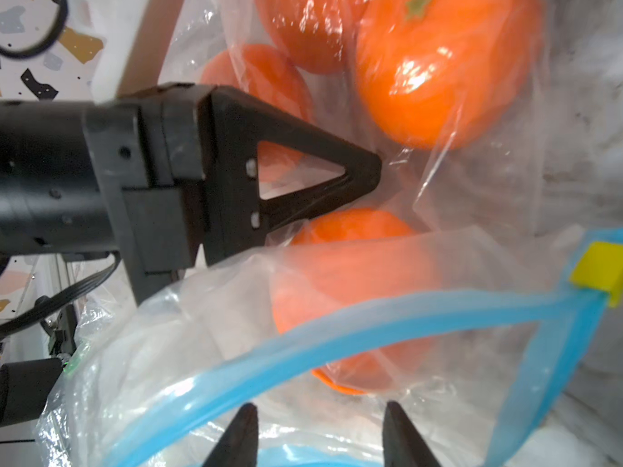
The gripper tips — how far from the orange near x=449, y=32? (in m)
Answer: 0.125 metres
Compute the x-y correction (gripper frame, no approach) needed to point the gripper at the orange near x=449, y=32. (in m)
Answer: right by 0.042 metres / up by 0.102 metres
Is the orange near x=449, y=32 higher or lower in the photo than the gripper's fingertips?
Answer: higher
